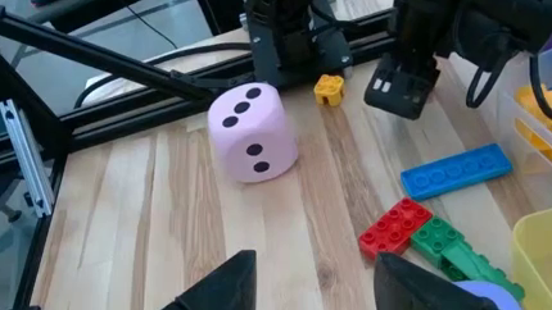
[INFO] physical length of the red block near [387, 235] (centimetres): 6.7
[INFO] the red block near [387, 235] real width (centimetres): 3.3
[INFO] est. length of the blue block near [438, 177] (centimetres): 9.7
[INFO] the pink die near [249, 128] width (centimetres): 7.7
